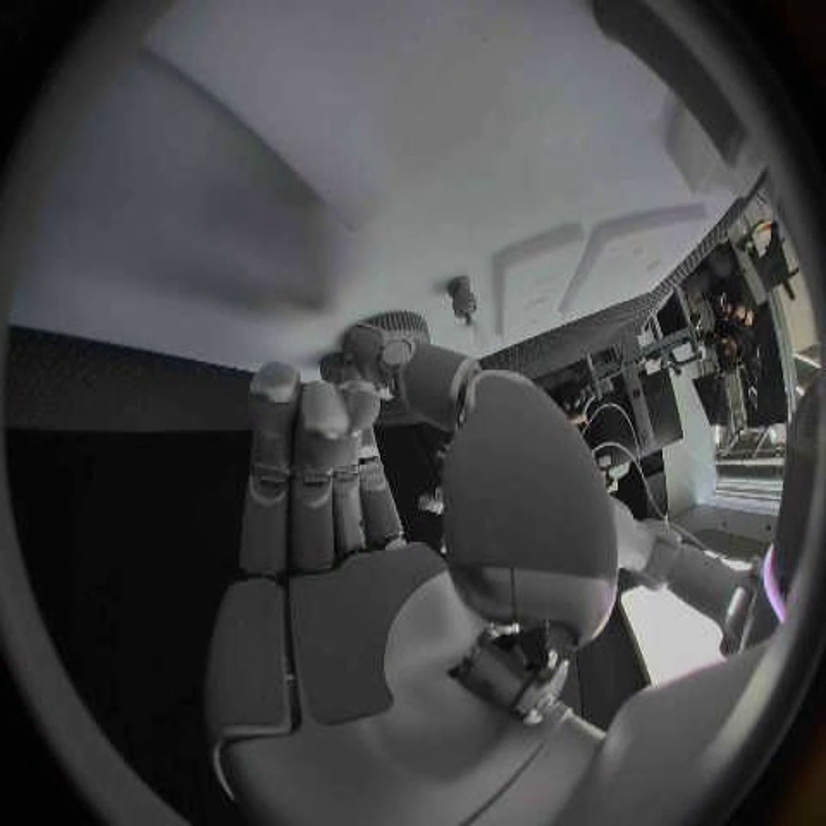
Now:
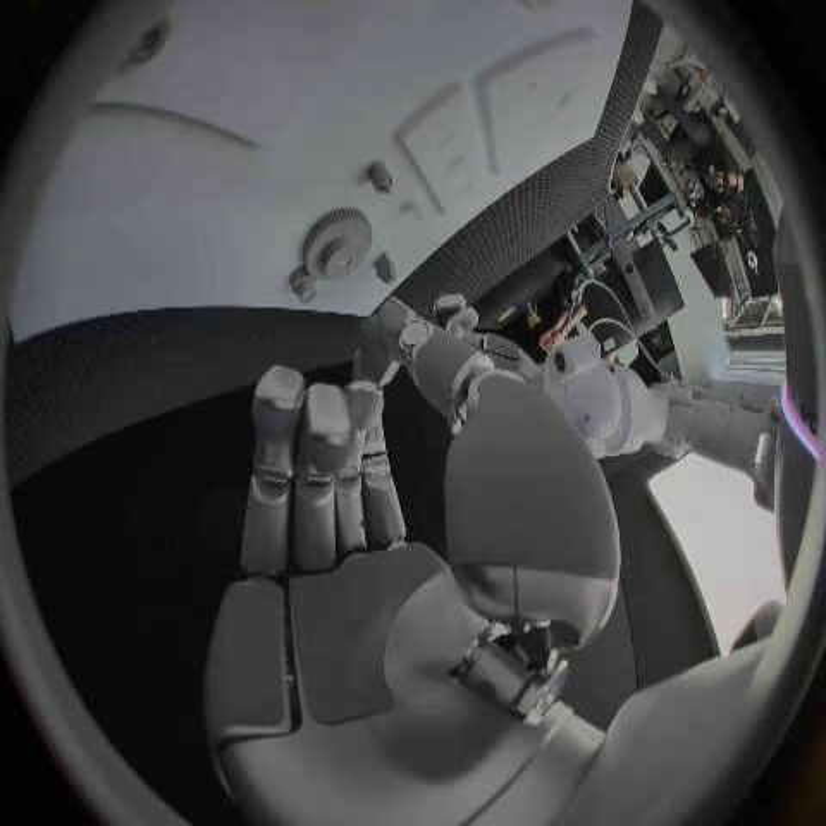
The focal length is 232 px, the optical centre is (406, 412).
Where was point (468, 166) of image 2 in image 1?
[545, 304]
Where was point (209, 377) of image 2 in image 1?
[204, 414]
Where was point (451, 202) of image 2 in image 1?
[512, 328]
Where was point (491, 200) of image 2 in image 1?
[544, 331]
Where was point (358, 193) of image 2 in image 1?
[430, 301]
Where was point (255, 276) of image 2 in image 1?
[283, 348]
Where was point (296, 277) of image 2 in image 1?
[329, 362]
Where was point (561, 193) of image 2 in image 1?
[602, 329]
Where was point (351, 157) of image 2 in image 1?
[441, 263]
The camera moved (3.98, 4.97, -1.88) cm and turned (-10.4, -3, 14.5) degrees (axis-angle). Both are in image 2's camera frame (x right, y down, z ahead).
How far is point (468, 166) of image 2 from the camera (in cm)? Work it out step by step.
In image 1: (545, 304)
Lens distortion: too large to triangulate
Depth by eye ≈ 15.4 cm
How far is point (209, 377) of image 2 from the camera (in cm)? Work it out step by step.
In image 1: (204, 414)
Lens distortion: too large to triangulate
Depth by eye ≈ 21.2 cm
